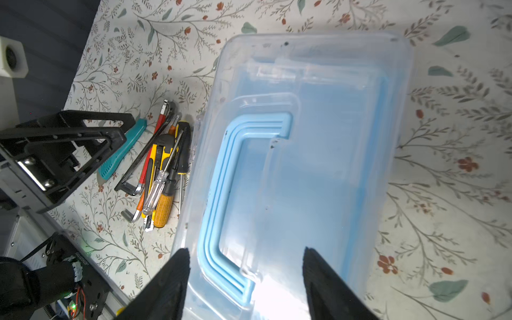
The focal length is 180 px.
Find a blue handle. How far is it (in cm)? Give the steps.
Pixel: (112, 164)
Edges: (101, 177), (145, 119)
Size in pixels = sqrt((145 - 101)^2 + (177 - 119)^2) = 73 px
Real size: about 14.5 cm
Distance = focal length * real size / size in pixels = 180 * 14.5 / 73 = 35.8 cm
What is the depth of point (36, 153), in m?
0.147
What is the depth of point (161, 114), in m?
0.335
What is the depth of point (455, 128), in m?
0.190
